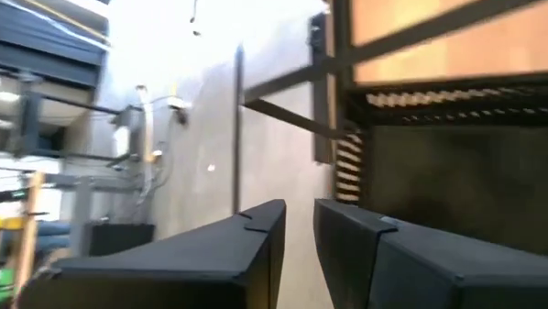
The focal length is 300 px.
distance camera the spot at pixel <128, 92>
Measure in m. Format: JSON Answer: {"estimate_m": 3.31}
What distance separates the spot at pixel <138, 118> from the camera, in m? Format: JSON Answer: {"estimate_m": 2.96}
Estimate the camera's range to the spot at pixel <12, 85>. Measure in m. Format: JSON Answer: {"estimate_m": 2.27}
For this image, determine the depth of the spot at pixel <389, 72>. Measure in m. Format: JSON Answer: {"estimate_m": 0.33}
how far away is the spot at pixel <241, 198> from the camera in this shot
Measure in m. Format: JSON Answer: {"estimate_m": 1.77}
